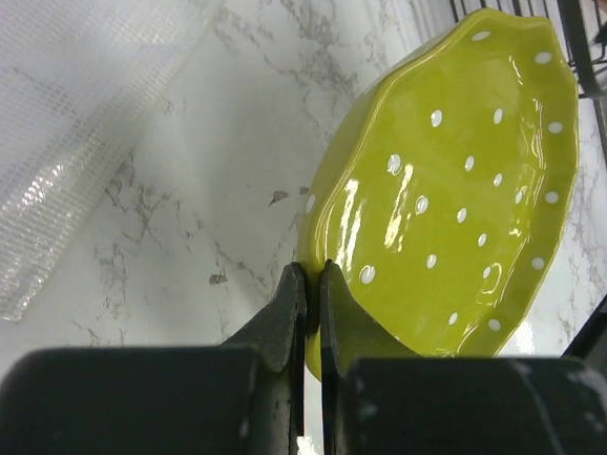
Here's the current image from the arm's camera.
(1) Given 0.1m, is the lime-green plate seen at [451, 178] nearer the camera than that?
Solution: No.
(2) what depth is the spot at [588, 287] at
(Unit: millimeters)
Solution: Maybe 515mm.
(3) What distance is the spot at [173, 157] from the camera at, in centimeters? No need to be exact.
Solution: Approximately 22cm.
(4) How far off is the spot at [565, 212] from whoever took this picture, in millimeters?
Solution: I'd estimate 236mm.
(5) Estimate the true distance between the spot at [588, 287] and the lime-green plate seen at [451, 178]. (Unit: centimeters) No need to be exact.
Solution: Around 46cm.
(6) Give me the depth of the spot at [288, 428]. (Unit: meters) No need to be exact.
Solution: That's 0.06m.
